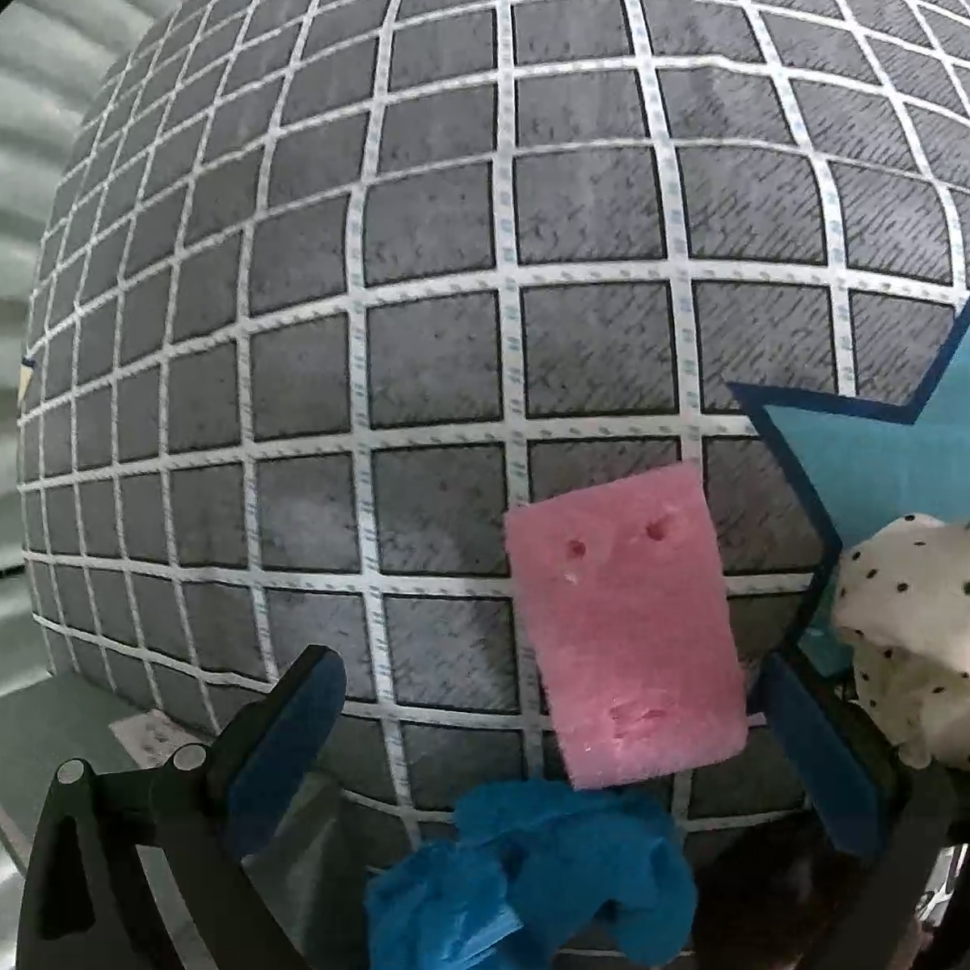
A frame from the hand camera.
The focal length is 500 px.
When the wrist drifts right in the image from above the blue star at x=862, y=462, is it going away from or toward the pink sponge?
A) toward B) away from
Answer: B
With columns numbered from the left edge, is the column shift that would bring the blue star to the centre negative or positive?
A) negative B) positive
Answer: A
